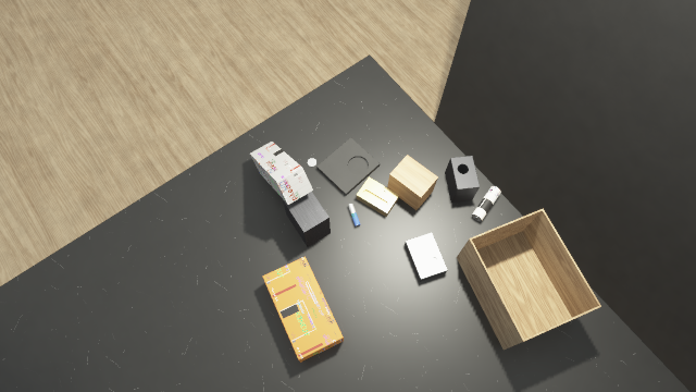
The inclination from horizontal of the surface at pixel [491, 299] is 90°.
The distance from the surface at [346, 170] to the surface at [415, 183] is 14.3 cm.
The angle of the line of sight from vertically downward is 23°.
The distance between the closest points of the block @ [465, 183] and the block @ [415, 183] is 3.0 cm.
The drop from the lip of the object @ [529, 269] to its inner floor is 10.4 cm.
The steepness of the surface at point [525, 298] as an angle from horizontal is 0°.
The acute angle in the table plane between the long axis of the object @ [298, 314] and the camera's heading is 26°.
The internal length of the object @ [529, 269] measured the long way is 16.8 cm.
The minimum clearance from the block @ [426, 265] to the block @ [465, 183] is 7.8 cm.
